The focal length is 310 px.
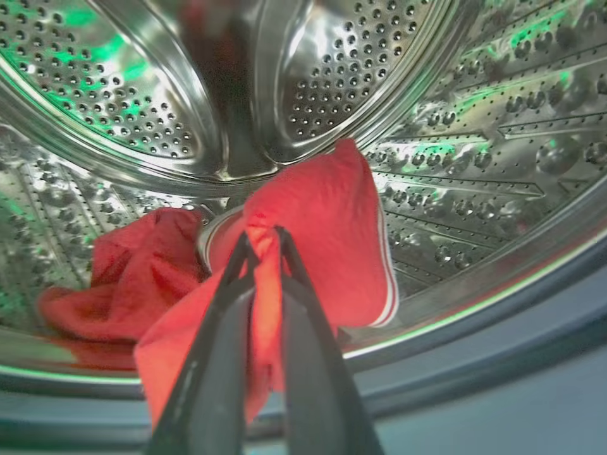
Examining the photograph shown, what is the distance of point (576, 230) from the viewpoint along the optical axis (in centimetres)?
14.9

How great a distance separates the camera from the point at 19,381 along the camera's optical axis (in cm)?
13.5

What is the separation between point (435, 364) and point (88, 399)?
17.8cm

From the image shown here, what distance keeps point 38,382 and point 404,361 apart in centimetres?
18.7

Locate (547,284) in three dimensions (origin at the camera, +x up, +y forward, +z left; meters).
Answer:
(-0.026, 0.148, -0.109)

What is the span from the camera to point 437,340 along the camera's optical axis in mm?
169

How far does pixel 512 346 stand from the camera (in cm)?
14.6

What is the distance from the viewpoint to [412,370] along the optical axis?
16.5 cm

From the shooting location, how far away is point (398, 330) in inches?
6.95

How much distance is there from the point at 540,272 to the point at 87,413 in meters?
0.229

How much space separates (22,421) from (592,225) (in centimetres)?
26.9

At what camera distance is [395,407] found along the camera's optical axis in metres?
0.159

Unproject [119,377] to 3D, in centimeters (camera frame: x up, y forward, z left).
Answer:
(-8.2, 16.0, 9.9)

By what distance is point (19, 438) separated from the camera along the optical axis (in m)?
0.122

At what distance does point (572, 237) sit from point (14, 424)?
0.869 feet

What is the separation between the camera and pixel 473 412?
14.1 cm

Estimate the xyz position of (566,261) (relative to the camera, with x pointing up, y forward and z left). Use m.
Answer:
(-0.015, 0.144, -0.114)

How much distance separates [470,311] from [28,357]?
225mm
